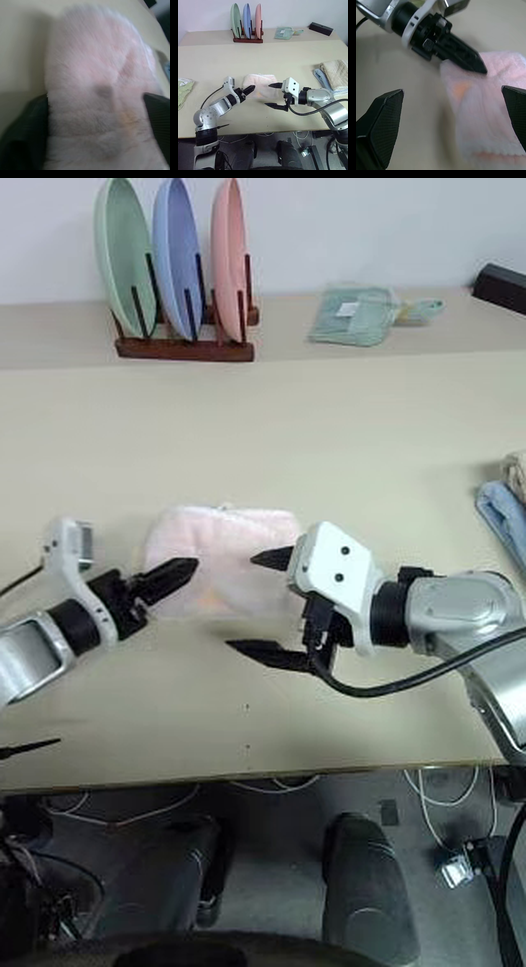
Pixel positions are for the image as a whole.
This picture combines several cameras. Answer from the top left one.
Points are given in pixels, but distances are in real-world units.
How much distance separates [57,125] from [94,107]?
0.080ft

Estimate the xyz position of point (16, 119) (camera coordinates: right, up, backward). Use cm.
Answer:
(-3.6, -1.8, -7.3)

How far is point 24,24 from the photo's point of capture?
106mm

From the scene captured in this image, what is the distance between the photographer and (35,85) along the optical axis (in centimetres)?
8.5

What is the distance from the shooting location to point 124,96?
0.113 metres

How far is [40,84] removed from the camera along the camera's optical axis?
0.085 meters

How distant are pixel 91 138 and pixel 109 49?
0.243ft

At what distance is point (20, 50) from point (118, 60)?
7.9 cm

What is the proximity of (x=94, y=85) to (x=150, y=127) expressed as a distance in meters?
0.044

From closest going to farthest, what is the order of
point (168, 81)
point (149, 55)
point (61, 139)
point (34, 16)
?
point (61, 139)
point (34, 16)
point (149, 55)
point (168, 81)

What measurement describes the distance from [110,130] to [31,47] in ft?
0.253

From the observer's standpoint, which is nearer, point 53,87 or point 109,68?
point 53,87

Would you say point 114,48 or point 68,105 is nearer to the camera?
point 68,105

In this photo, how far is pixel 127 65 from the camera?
0.423 feet

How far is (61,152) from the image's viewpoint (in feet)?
0.236

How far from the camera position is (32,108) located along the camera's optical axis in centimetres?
7.5

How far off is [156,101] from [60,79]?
0.060 meters

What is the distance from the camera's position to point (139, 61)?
0.137 meters

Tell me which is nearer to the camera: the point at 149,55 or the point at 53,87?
the point at 53,87

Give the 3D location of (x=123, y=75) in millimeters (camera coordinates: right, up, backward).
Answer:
(33, 8, -123)

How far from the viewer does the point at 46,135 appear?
75 mm

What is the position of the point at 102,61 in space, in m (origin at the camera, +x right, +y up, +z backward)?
(0.014, 0.019, -0.110)

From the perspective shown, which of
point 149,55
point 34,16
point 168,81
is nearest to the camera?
point 34,16
